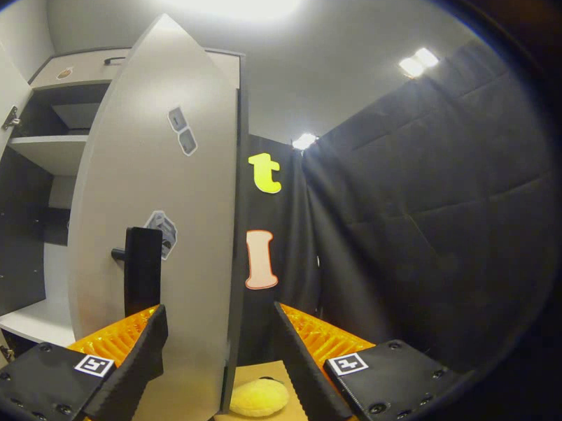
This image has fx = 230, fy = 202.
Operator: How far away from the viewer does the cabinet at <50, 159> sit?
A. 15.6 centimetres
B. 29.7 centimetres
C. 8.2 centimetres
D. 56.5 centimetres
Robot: B
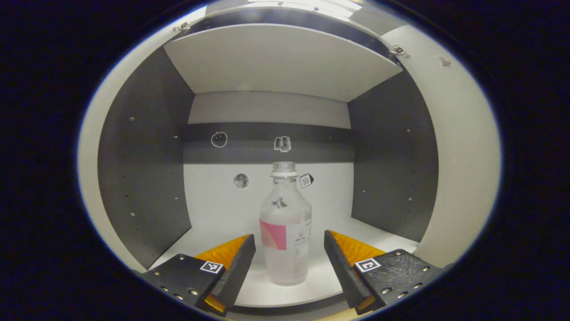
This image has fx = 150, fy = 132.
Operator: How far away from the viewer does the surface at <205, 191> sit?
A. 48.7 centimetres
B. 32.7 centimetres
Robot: B
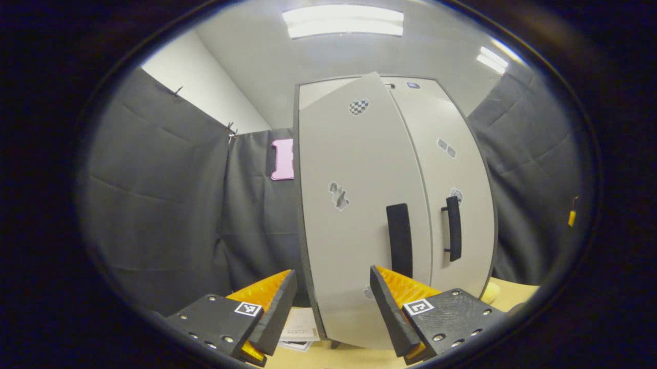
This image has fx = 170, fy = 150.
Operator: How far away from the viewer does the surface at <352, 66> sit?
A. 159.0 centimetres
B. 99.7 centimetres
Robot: A
